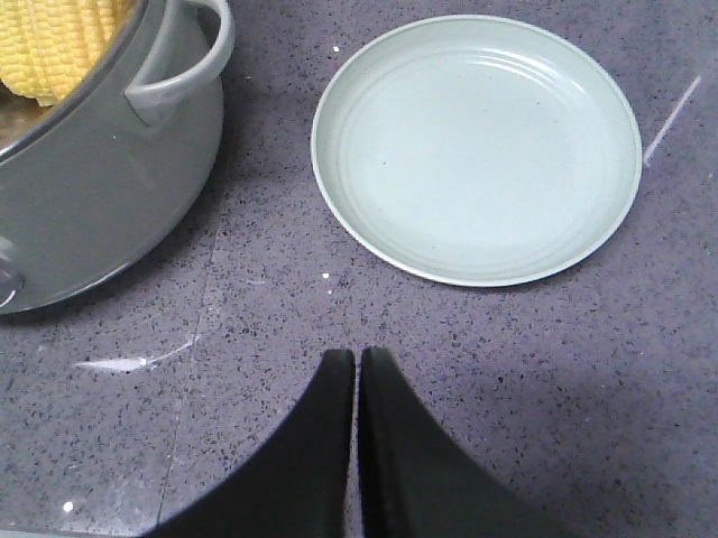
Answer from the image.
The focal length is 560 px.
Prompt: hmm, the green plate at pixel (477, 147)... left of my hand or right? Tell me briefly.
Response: Confirmed: right.

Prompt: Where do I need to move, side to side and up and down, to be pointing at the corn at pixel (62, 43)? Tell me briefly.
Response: Correction is 14 centimeters to the left and 7 centimeters up.

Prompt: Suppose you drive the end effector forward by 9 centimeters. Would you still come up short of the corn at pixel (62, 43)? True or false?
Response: true

